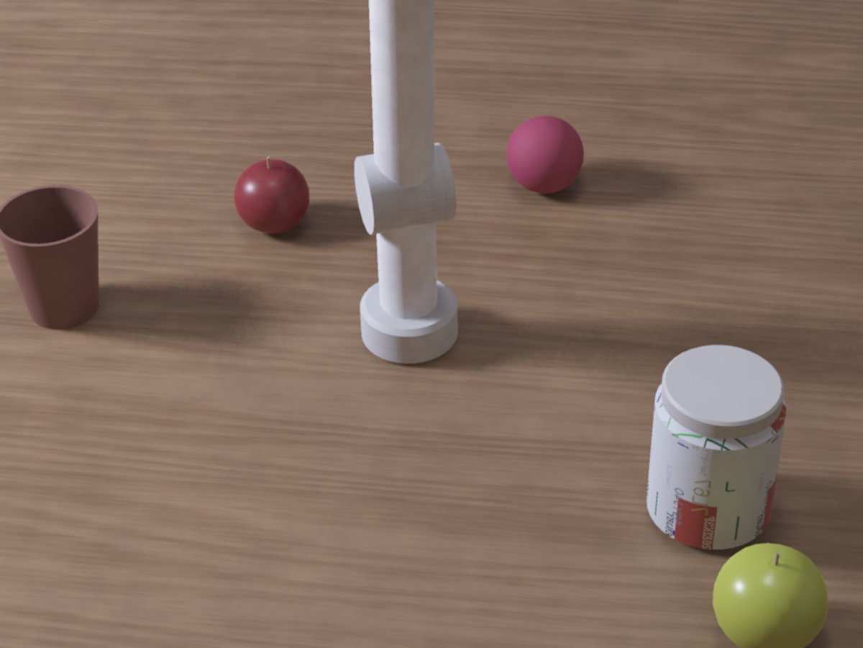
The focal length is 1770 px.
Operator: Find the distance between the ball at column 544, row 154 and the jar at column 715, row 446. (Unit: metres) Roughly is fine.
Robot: 0.4 m
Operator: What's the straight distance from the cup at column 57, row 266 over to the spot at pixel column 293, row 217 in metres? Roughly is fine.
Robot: 0.2 m
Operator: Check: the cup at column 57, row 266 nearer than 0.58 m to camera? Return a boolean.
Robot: false
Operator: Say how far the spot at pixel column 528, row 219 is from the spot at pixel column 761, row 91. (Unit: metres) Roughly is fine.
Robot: 0.3 m
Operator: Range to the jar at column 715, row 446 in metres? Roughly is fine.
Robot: 1.1 m
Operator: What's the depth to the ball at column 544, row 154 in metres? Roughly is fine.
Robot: 1.5 m
